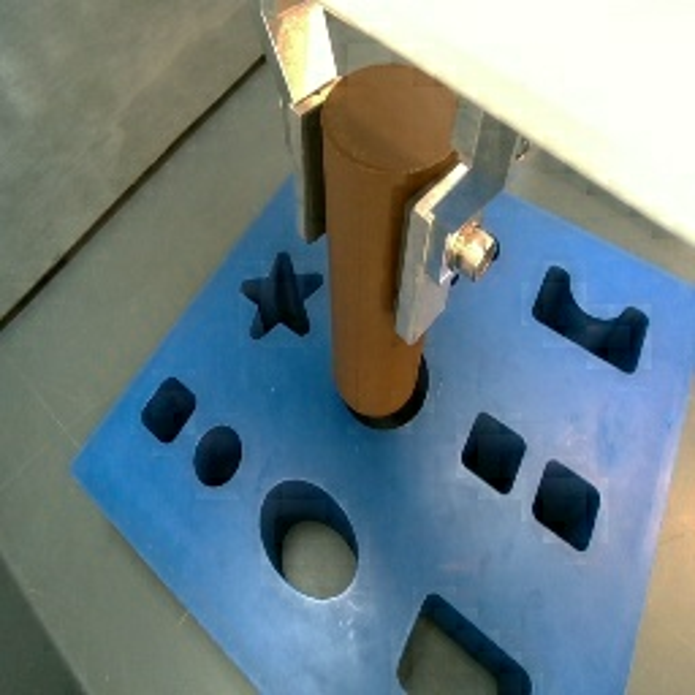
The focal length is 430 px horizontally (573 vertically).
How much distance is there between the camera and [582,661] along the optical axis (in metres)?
0.154

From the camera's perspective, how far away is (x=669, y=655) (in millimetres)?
195

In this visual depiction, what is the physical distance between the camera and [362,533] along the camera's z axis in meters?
0.178

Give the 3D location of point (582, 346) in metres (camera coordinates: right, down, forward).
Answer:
(0.131, -0.002, 0.227)

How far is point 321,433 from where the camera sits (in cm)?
19.7

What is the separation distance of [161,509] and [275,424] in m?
0.057

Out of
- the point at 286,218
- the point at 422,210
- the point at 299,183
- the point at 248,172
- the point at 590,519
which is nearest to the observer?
the point at 422,210

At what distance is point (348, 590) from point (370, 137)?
0.127 m

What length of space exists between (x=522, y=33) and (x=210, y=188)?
313 mm

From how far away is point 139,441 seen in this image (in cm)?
20.2

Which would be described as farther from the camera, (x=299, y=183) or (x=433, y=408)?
(x=433, y=408)

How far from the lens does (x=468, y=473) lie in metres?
0.185

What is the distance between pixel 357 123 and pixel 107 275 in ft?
0.837

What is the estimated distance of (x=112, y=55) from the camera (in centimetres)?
33.1

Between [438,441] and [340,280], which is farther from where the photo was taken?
[438,441]

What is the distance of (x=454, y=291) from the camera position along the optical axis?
8.82 inches

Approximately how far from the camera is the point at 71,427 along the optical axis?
26.4cm

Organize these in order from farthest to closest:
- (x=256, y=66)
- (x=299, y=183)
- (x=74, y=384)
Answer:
(x=256, y=66) > (x=74, y=384) > (x=299, y=183)

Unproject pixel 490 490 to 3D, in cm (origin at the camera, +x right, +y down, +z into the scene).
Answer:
(6.5, 4.5, 18.1)

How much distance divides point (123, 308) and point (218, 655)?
0.189 meters

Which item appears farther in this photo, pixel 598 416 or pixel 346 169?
pixel 598 416

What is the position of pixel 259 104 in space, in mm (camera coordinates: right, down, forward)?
(-72, -167, 384)

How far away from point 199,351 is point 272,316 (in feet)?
0.164
